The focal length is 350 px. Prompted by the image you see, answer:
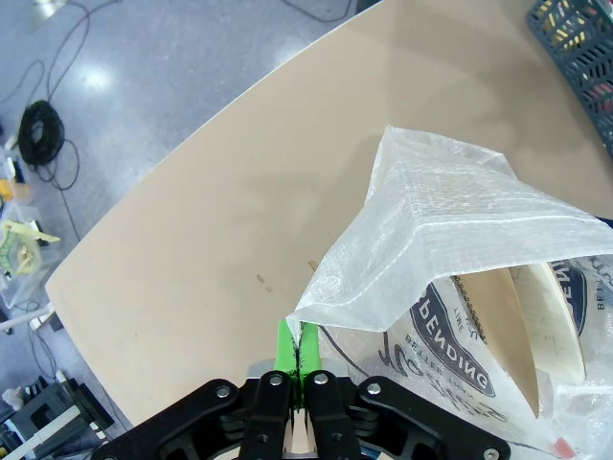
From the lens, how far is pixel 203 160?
1.162 ft

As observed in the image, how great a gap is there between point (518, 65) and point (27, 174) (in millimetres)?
2084

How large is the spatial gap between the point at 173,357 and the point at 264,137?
0.28m

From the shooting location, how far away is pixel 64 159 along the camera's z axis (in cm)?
139.8

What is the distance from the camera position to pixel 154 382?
401mm

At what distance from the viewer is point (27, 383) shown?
1.76 metres

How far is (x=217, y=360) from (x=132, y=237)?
176 mm

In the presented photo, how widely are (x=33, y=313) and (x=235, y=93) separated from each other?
5.031 ft

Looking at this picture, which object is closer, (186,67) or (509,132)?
(509,132)

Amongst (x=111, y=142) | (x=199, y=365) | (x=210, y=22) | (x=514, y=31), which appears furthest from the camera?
(x=111, y=142)

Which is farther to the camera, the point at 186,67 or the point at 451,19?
the point at 186,67

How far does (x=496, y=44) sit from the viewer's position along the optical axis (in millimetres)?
286

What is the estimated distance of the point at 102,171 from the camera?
4.467 feet

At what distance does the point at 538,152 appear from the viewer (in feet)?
0.96

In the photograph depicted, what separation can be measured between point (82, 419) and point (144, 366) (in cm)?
186.3

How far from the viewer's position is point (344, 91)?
0.32m

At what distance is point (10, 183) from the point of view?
1.35m

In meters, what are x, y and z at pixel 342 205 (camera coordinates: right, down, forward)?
(0.042, -0.031, 0.337)

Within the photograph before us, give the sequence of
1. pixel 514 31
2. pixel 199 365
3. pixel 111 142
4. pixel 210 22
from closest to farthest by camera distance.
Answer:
pixel 514 31 < pixel 199 365 < pixel 210 22 < pixel 111 142

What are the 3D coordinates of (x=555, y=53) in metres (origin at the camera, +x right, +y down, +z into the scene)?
(0.267, -0.192, 0.254)

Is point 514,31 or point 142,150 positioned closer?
point 514,31

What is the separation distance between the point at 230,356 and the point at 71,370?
1875mm

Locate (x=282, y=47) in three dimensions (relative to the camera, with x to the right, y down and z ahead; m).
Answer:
(-0.064, -0.697, 1.149)
